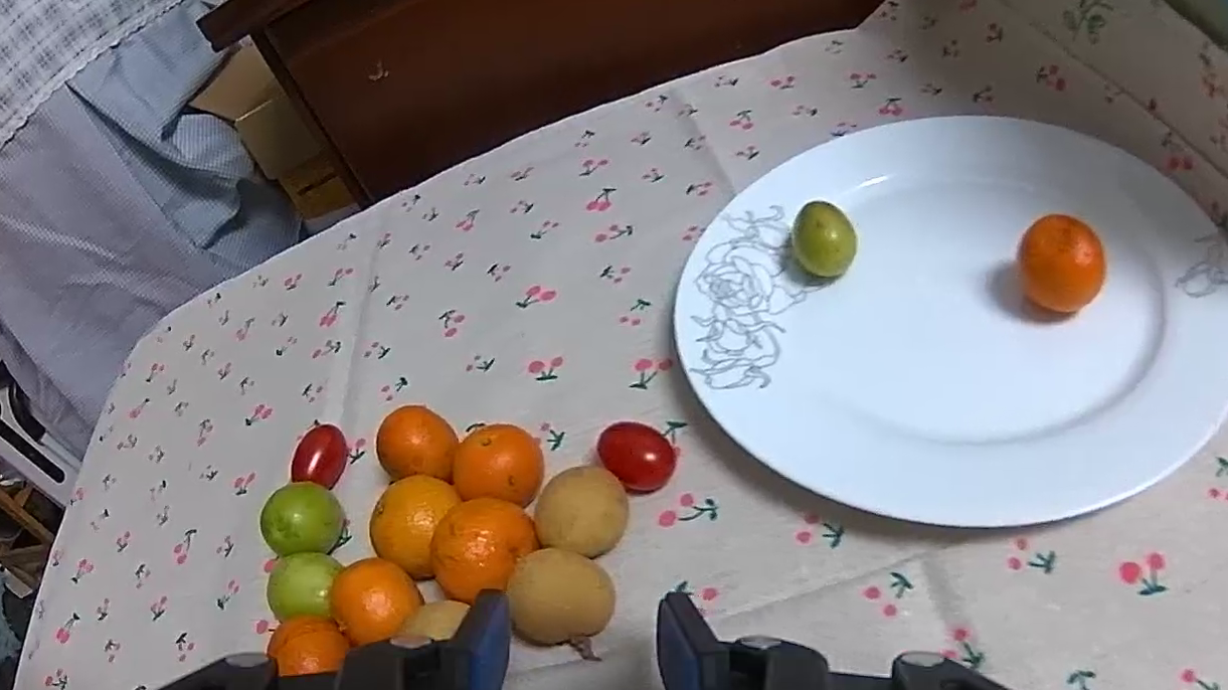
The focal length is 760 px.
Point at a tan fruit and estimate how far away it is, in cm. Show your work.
Pixel: (583, 512)
Edges: (539, 498), (627, 519)
Apparent span = √((627 − 539)² + (519 − 498)²) = 90 px
Actual span ≈ 2.6 cm
Depth = focal length × actual span / apparent span = 760 × 2.6 / 90 = 22.0 cm
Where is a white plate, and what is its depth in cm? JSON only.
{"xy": [907, 385], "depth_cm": 21.4}
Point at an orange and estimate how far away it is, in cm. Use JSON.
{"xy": [1058, 253], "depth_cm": 19.0}
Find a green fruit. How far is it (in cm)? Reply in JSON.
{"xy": [824, 235], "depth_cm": 24.4}
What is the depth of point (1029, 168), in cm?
24.7
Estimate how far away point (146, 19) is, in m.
0.553
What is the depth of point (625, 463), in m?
0.227
